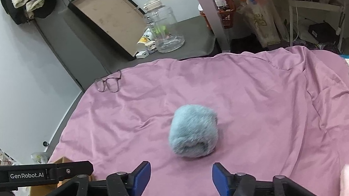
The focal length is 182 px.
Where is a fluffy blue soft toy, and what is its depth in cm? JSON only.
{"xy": [193, 131], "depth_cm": 26.5}
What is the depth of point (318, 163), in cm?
22.7
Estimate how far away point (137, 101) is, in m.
0.471
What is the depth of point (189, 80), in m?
0.445
